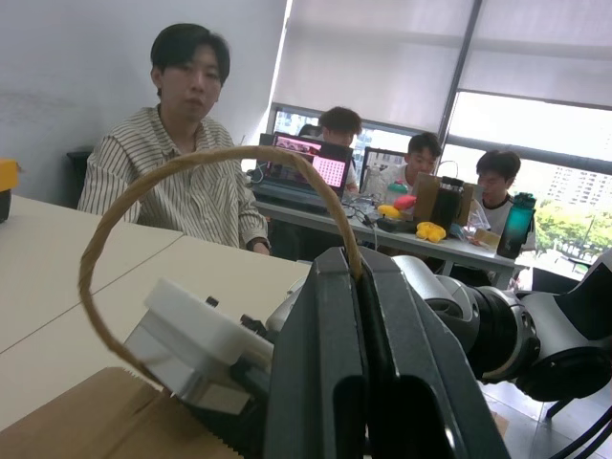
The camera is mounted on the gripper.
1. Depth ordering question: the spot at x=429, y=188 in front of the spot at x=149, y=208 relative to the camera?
No
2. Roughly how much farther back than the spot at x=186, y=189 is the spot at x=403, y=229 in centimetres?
29 cm
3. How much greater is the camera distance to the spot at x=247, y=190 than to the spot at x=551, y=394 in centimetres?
95 cm
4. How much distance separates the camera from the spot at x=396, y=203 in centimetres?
145 cm
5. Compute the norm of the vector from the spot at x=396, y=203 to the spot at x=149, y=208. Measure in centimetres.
89 cm
